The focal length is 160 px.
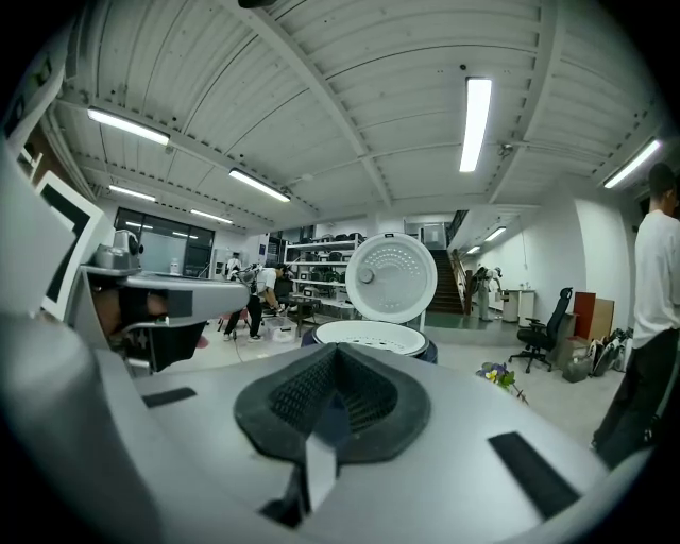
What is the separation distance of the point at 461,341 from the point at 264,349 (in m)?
3.41

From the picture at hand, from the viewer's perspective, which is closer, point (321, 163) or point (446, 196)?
point (321, 163)

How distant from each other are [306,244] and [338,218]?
3.320 feet

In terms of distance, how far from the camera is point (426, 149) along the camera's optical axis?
170.0 cm

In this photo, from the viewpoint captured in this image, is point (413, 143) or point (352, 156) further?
point (352, 156)

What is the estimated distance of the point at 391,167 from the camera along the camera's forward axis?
2208mm

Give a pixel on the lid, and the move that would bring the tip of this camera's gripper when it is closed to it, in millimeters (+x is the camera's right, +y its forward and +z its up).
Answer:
[391,277], offset (159, 342, 20)

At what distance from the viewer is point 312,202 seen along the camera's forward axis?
358.8 cm

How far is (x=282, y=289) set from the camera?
11.156 feet

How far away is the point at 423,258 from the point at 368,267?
164 mm

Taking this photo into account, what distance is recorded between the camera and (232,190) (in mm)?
2969

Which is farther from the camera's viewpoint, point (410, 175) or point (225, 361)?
point (410, 175)

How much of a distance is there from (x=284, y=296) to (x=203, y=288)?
345.7 cm

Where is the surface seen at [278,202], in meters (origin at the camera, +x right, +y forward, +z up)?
(-1.440, 3.580, 1.540)

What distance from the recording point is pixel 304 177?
87.51 inches

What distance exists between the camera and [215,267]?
468.7cm

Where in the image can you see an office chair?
(544, 326)

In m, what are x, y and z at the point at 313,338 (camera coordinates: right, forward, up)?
(-0.050, 0.303, -0.145)

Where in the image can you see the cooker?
(372, 340)

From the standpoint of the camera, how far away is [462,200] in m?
2.53
